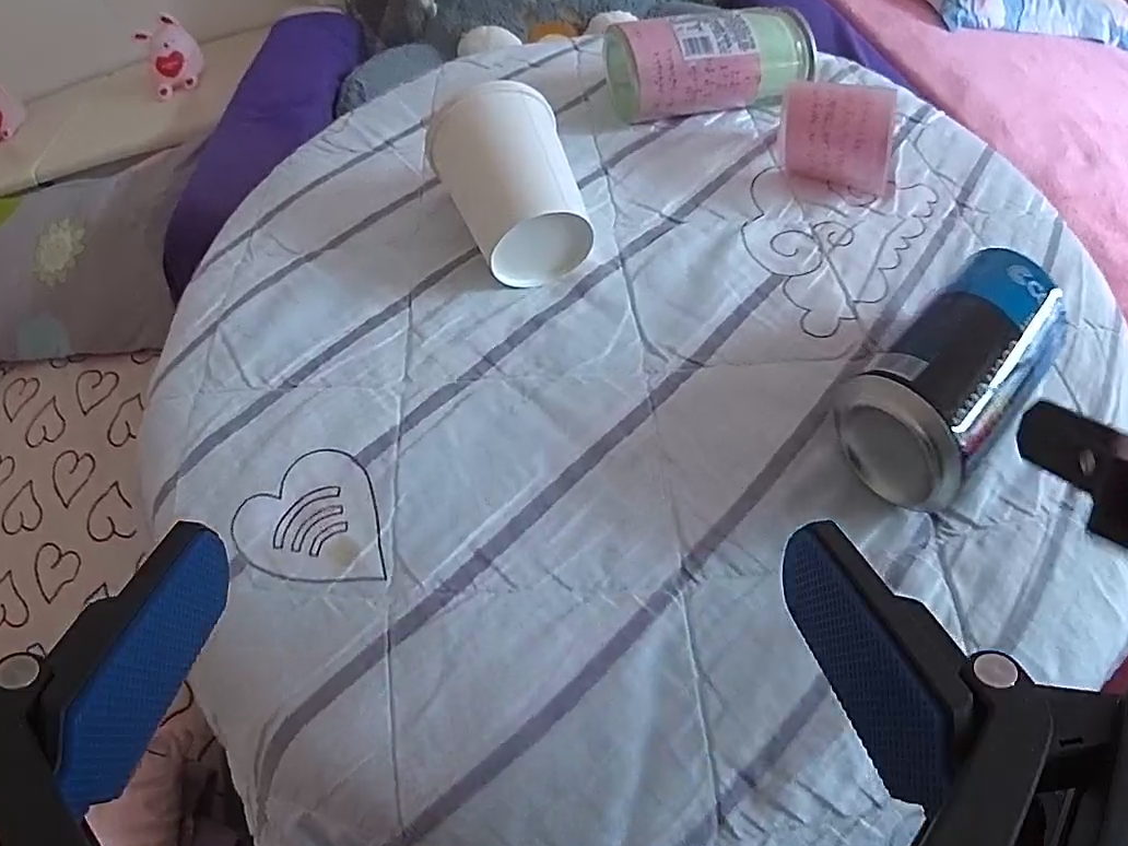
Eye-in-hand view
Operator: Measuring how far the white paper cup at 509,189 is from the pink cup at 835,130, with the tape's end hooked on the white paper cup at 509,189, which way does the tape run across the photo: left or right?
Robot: Right
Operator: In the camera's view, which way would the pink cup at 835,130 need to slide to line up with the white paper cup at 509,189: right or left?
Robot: Left
